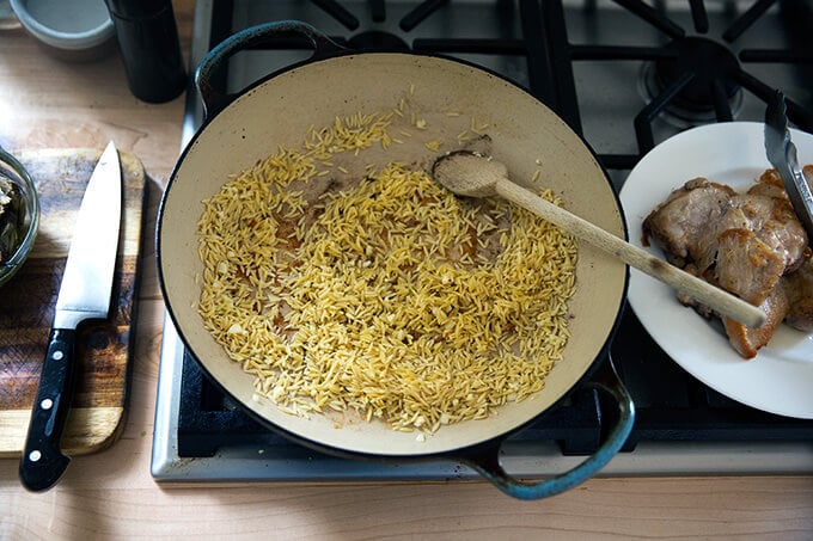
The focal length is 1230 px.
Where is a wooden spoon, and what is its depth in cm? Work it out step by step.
Location: (496, 182)
Edge pixels: (439, 158), (764, 320)
Span in the image = √((764 - 439)² + (320 - 158)²) = 363 px
Physical span ≈ 26.5 cm
Distance from the camera = focal length × physical span / span in the image = 1230 × 26.5 / 363 = 89.8 cm
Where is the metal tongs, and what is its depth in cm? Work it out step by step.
Location: (787, 160)
Edge pixels: (769, 99), (811, 238)
Span in the image = √((811 - 769)² + (238 - 99)²) = 145 px
Physical span ≈ 10.8 cm
Distance from the camera = focal length × physical span / span in the image = 1230 × 10.8 / 145 = 91.6 cm
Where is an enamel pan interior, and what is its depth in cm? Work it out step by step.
Location: (433, 103)
Edge pixels: (171, 182), (623, 235)
Span in the image = √((623 - 171)² + (235 - 182)²) = 455 px
Physical span ≈ 34.1 cm
Distance from the camera = focal length × physical span / span in the image = 1230 × 34.1 / 455 = 92.2 cm
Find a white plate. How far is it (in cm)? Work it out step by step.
Location: (680, 323)
Edge pixels: (683, 134), (752, 406)
Span in the image = √((752 - 683)² + (406 - 134)²) = 281 px
Physical span ≈ 20.5 cm
Distance from the camera = focal length × physical span / span in the image = 1230 × 20.5 / 281 = 89.7 cm
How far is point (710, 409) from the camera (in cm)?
89.4
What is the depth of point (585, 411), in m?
0.877
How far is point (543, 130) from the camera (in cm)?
93.7
